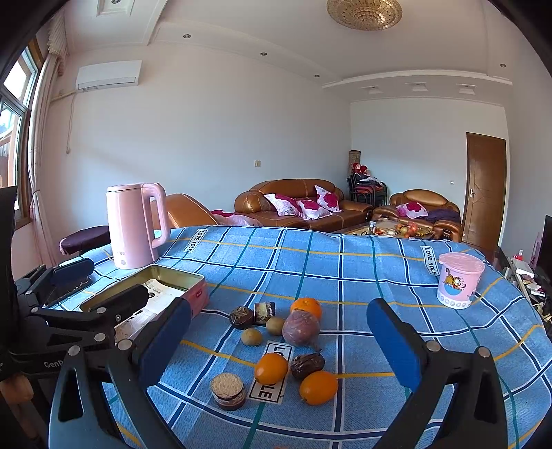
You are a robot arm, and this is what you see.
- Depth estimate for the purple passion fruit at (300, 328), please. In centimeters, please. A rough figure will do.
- 23 cm
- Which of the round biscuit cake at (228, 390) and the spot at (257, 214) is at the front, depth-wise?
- the round biscuit cake at (228, 390)
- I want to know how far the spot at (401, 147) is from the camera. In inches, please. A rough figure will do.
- 135 in
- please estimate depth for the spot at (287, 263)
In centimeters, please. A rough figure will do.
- 46 cm
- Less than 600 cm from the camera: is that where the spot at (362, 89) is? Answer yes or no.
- yes
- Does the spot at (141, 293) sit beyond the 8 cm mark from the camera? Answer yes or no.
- yes
